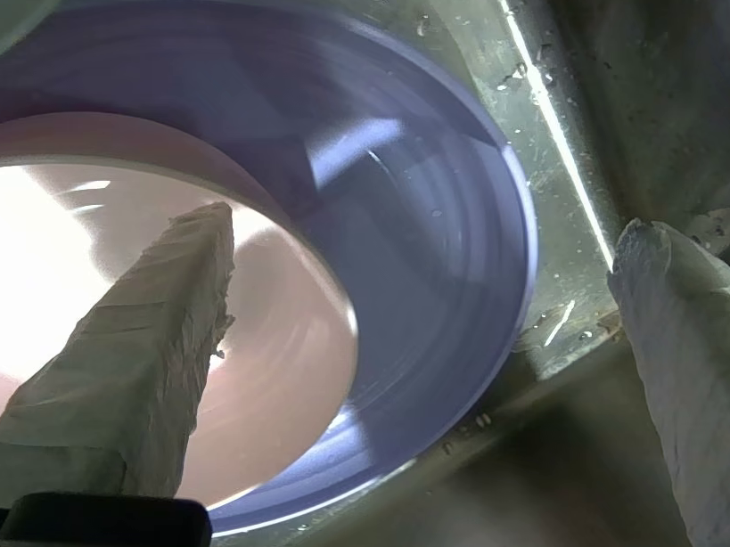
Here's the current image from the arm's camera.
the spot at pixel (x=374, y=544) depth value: 28 cm.
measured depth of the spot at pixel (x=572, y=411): 27 cm.
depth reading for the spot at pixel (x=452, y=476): 28 cm.
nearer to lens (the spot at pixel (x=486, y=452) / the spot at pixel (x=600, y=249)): The spot at pixel (x=600, y=249).
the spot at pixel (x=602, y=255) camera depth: 23 cm.
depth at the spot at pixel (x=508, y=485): 27 cm.
